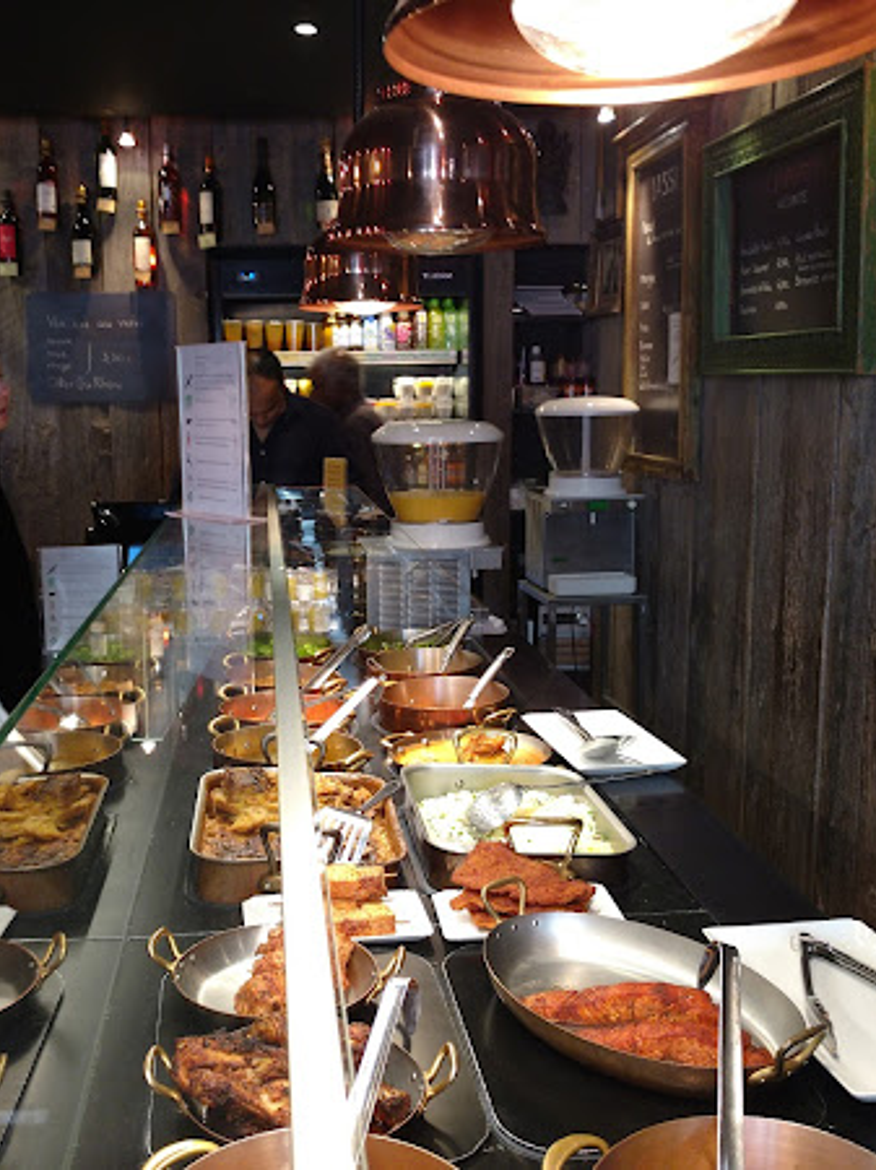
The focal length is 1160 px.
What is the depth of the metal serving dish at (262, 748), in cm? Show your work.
Edges: (211, 746), (370, 751)
Physical size ≈ 27.1 cm
Size in pixels = √((370 - 211)² + (751 - 746)²) = 159 px
Depth = focal length · physical size / size in pixels = 1160 · 27.1 / 159 = 197.7 cm
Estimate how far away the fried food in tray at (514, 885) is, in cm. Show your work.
Edges: (455, 907), (590, 883)
Physical size ≈ 21.1 cm
Size in pixels = √((590 - 455)² + (907 - 883)²) = 137 px
Depth = focal length · physical size / size in pixels = 1160 · 21.1 / 137 = 178.7 cm
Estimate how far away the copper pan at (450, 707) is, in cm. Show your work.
Edges: (376, 702), (508, 702)
Physical size ≈ 31.0 cm
Size in pixels = 508 - 376 = 132 px
Depth = focal length · physical size / size in pixels = 1160 · 31.0 / 132 = 272.4 cm
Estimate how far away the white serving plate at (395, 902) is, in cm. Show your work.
Edges: (242, 924), (428, 915)
Physical size ≈ 27.3 cm
Size in pixels = √((428 - 242)² + (924 - 915)²) = 186 px
Depth = focal length · physical size / size in pixels = 1160 · 27.3 / 186 = 170.3 cm
